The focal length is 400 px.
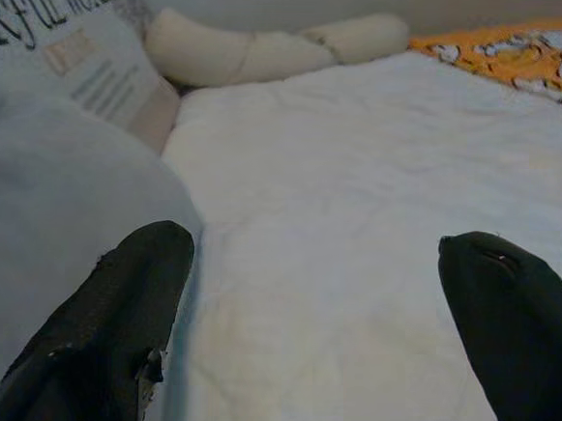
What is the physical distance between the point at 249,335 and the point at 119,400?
303 millimetres

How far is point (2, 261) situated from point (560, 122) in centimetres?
76.4

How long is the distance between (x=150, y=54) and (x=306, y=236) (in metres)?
0.731

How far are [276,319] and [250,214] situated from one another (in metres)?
0.191

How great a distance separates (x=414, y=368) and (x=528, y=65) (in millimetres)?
840

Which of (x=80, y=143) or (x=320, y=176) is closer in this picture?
(x=80, y=143)

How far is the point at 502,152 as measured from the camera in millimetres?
585

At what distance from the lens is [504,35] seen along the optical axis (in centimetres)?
108.0

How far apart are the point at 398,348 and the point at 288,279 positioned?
133 millimetres

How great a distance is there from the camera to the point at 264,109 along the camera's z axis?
0.872m

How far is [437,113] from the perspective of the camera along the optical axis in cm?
73.8

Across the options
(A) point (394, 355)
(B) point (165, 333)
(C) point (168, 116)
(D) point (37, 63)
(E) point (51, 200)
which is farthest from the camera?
(C) point (168, 116)

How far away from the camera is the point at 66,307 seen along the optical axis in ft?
0.215

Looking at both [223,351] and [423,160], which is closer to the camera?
[223,351]

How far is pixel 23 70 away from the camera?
0.486 m

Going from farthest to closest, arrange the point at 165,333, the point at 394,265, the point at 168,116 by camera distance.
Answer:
the point at 168,116 → the point at 394,265 → the point at 165,333

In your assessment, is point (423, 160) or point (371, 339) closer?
point (371, 339)

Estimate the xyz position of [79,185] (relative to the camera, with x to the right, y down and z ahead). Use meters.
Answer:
(-0.151, -0.018, 0.296)

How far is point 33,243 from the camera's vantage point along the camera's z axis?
0.233 m

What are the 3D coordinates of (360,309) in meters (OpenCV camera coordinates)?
(0.074, 0.093, 0.362)

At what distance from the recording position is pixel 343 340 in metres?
0.337

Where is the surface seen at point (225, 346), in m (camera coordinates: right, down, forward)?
(-0.049, 0.122, 0.350)

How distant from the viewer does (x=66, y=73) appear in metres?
0.573
